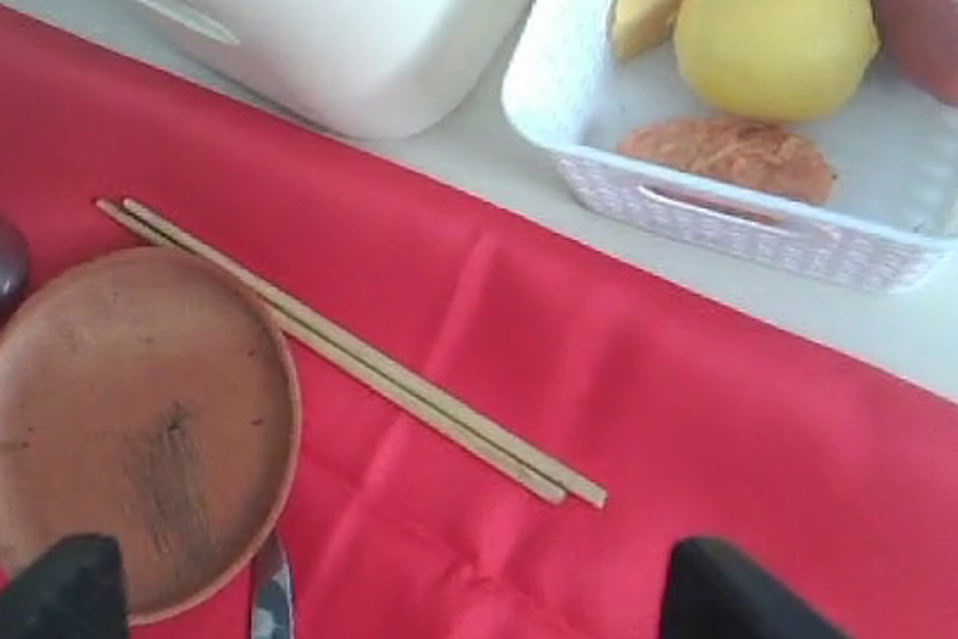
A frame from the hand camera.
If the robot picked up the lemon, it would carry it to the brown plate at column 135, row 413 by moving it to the left in the frame.
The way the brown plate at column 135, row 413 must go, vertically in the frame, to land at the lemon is up.
